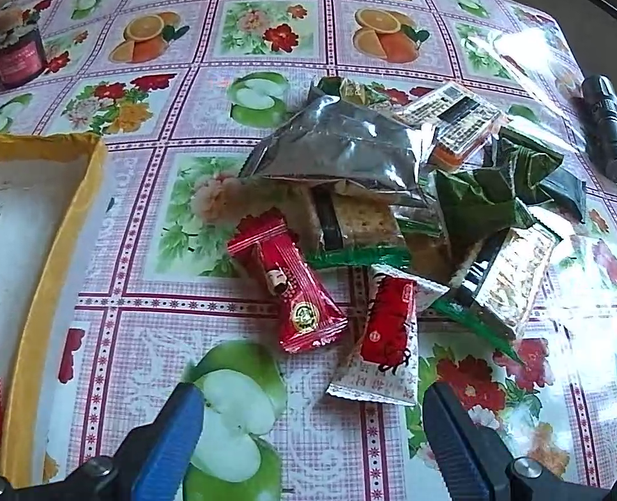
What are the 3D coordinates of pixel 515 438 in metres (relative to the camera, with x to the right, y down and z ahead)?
(0.100, 0.088, 0.154)

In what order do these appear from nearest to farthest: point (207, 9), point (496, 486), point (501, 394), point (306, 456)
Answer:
point (496, 486), point (306, 456), point (501, 394), point (207, 9)

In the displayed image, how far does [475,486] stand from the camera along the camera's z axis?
0.067 metres

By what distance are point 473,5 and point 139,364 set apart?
531mm

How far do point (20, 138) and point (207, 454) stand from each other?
219 mm

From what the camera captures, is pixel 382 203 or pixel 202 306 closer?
pixel 202 306

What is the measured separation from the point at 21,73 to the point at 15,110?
2.32 inches

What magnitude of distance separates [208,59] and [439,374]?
0.321 m

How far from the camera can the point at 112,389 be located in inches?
5.93

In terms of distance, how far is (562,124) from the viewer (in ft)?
1.083

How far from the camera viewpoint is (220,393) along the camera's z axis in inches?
6.16

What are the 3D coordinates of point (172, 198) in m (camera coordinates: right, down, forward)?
(-0.079, -0.032, 0.219)

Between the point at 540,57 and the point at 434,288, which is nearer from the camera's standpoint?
the point at 434,288

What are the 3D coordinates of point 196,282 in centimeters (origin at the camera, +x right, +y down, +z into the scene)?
(-5.5, 1.5, 18.7)

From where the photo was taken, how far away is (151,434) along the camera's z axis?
0.268ft

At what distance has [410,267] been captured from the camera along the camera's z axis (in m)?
0.205

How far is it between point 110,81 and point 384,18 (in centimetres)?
27.7

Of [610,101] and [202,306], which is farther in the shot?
[610,101]

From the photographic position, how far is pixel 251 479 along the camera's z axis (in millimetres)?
136

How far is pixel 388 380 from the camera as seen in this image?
0.509 feet

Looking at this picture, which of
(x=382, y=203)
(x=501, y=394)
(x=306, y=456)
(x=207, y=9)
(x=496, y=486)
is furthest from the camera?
(x=207, y=9)

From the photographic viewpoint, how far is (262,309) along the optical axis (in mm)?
184

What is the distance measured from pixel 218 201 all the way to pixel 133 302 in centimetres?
7.6
